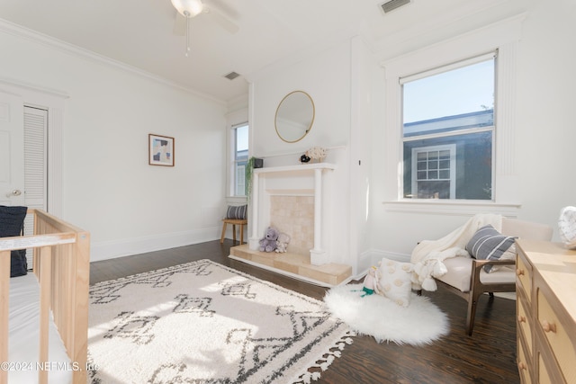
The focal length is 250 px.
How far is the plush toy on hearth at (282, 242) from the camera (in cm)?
349.2
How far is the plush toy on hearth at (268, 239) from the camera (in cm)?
351.6
